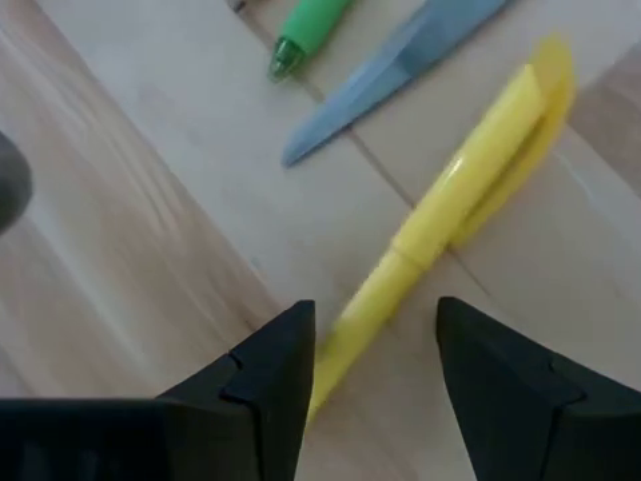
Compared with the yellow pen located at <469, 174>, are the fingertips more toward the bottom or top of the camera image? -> bottom
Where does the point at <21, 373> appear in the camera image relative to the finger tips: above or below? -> below
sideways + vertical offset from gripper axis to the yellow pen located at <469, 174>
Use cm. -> right 2.2 cm, then up 3.5 cm
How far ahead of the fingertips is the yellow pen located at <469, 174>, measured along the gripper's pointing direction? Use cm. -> approximately 0.9 cm
